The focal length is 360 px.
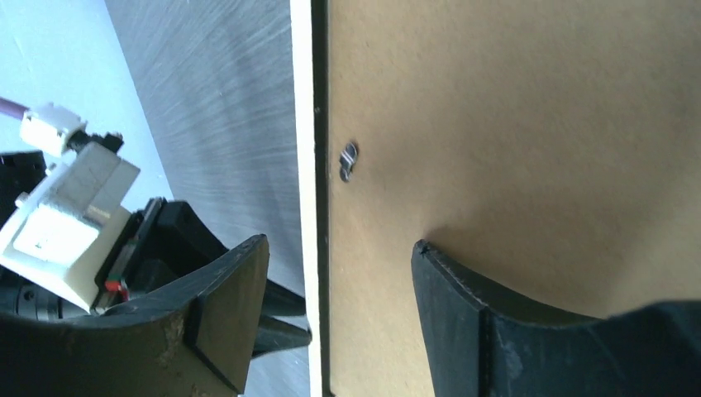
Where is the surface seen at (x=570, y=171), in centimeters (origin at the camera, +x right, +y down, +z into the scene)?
(6.4, -0.9, 10.0)

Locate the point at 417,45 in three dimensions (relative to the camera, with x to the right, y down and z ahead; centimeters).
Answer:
(2.5, -5.5, 12.5)

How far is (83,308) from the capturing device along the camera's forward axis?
0.577ft

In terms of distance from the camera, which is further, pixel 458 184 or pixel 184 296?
pixel 458 184

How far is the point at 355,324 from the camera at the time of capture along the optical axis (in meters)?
0.217

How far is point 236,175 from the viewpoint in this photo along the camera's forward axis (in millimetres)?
308

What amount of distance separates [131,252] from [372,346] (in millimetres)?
142

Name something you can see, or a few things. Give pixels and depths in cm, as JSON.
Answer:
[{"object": "backing", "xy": [512, 124], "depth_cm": 10.8}]

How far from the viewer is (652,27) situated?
0.257 feet

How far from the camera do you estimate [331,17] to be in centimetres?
15.0

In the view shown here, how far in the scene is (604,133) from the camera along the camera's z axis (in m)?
0.091

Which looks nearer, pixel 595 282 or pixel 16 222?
pixel 595 282

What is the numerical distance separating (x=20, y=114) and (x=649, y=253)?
0.251 meters

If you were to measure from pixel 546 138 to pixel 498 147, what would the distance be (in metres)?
0.015

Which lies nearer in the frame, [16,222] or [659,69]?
[659,69]

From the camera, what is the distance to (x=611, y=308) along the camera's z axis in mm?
104

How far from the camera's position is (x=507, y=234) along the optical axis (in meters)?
0.122

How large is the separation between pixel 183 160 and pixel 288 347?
0.270 metres
